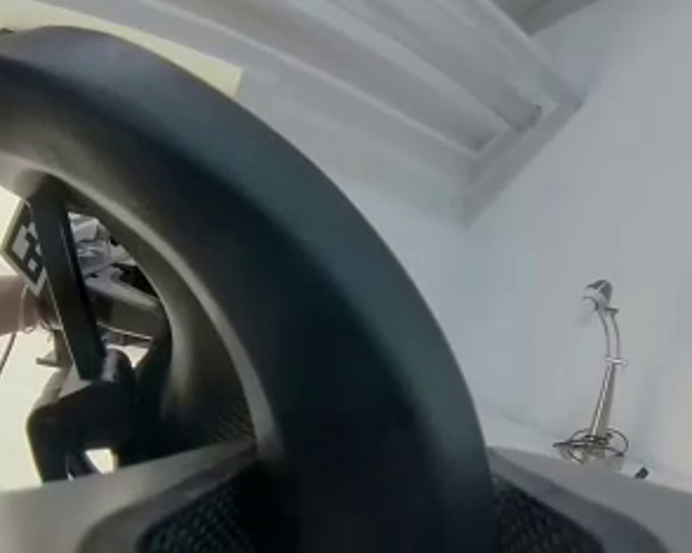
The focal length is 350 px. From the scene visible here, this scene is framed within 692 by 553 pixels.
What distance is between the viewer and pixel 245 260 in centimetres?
7.5

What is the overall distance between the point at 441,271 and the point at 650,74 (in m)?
1.030

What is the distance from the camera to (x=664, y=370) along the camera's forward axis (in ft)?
2.108

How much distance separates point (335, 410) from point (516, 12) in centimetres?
214.4

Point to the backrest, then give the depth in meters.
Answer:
(309,372), 0.077 meters

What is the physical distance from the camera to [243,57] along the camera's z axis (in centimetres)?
105.2

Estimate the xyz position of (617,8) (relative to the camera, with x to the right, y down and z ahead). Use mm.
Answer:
(979, -1008, 913)

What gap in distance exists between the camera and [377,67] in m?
1.193

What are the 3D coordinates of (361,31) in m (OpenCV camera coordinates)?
(0.038, -0.806, 1.040)

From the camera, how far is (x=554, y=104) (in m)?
1.114

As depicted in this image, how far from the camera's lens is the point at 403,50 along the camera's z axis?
107.6cm

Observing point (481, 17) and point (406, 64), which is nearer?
point (481, 17)

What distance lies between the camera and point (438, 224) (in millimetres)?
1413

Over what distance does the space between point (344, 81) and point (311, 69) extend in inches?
5.09

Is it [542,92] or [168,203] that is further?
[542,92]

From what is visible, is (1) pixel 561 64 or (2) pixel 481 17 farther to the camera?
(1) pixel 561 64

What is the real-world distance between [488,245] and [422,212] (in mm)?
291

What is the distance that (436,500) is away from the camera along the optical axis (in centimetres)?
7.4
